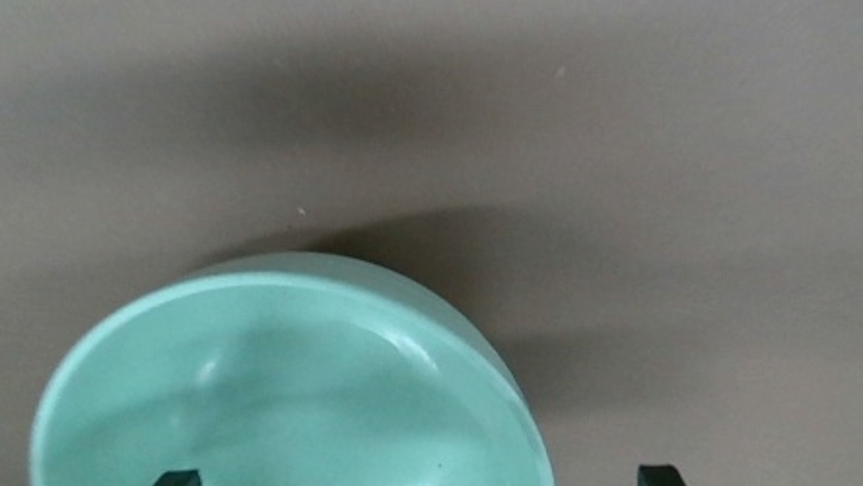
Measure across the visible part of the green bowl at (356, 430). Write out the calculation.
Physical span ≈ 13.1 cm
Edge pixels: (32, 462), (549, 462)
Span in pixels = 549 − 32 = 517 px
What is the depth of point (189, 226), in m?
0.223
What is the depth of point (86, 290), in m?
0.231
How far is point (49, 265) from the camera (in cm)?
22.9
